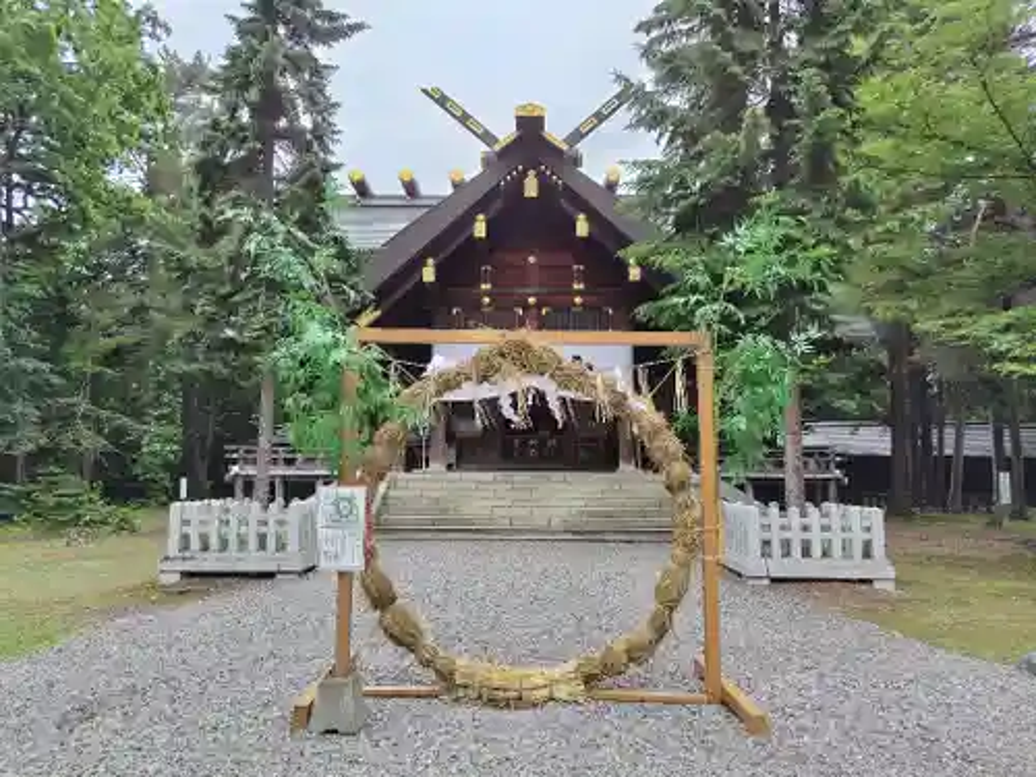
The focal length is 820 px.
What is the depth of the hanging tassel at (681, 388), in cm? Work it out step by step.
Endpoints: (681, 356), (680, 413)
Physical size ≈ 35.9 cm
Size in pixels = sqrt((681 - 680)^2 + (413 - 356)^2) = 57 px
Depth = focal length * physical size / size in pixels = 820 * 35.9 / 57 = 516.5 cm
